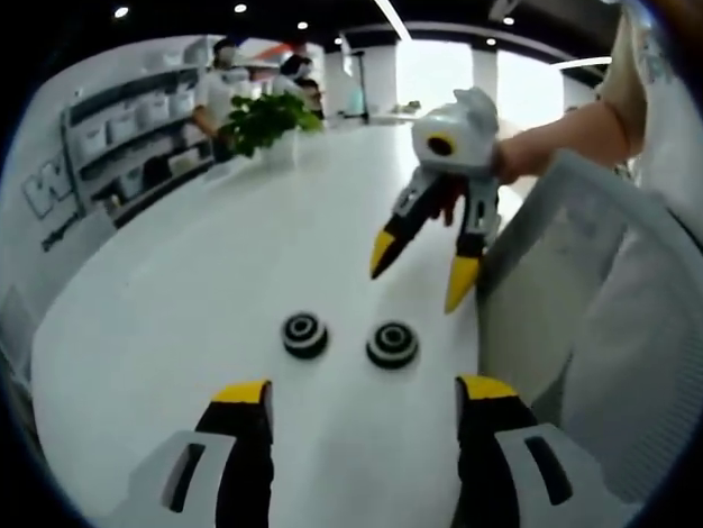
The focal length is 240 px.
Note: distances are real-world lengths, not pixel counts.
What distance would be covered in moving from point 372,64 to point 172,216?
5.241 meters

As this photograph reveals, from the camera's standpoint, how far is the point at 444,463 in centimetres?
11.8

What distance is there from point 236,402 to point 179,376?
18.0 centimetres

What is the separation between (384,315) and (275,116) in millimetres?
718

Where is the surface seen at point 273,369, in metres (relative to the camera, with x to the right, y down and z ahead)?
(-0.072, 0.095, 0.196)

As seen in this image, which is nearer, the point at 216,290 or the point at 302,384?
the point at 302,384

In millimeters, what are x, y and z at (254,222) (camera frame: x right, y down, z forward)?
(-188, -80, 433)

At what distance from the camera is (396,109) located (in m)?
3.542

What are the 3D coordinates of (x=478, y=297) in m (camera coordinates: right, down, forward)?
(0.170, 0.044, 0.285)

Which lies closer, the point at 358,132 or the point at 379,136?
the point at 379,136

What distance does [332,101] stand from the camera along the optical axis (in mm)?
4187

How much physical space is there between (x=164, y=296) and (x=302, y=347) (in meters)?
0.267

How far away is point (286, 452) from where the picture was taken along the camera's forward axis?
0.135m

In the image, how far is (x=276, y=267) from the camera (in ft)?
1.028

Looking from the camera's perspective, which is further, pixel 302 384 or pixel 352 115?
pixel 352 115

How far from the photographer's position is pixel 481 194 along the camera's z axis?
18.9 cm

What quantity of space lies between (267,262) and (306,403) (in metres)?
0.212

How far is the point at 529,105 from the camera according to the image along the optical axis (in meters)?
2.912

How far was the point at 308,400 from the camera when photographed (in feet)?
0.561

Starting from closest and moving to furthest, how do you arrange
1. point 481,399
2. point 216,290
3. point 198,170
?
point 481,399 < point 216,290 < point 198,170

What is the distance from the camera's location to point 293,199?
503 mm

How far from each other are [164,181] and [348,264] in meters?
2.188

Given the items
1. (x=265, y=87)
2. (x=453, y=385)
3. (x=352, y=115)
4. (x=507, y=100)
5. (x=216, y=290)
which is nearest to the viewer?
(x=453, y=385)
